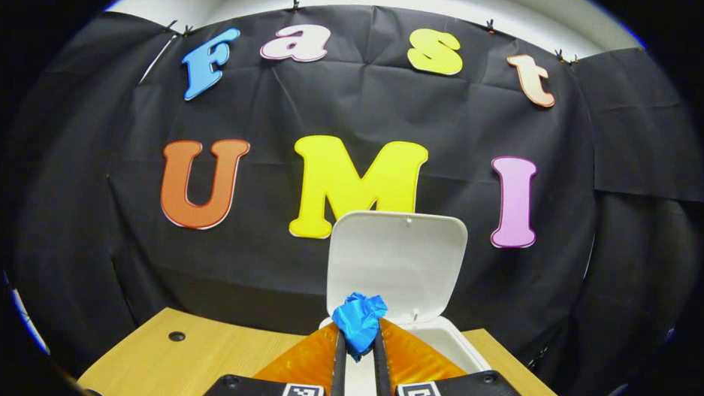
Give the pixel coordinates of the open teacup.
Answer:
I can't spot any open teacup.
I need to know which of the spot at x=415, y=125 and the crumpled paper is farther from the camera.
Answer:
the spot at x=415, y=125
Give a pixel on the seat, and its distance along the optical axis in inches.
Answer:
I'd need a view that shows the seat, and this one doesn't.
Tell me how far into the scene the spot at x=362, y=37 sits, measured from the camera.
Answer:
27.4 inches
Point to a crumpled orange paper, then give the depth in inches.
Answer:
I don't see a crumpled orange paper.
